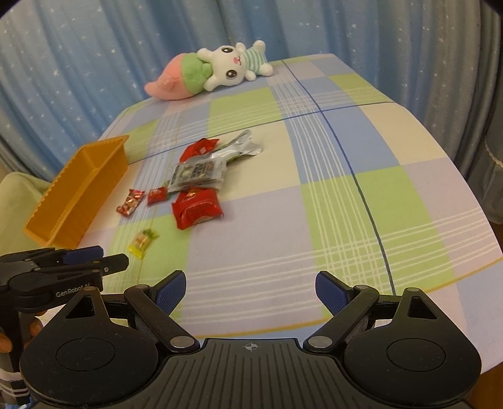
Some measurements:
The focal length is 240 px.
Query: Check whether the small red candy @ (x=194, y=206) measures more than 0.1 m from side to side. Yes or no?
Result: No.
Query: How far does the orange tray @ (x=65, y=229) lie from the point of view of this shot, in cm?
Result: Around 31.0 cm.
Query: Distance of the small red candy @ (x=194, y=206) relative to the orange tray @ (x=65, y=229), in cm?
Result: Somewhere around 25.1 cm.
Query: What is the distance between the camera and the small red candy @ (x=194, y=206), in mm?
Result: Estimated at 284 mm.
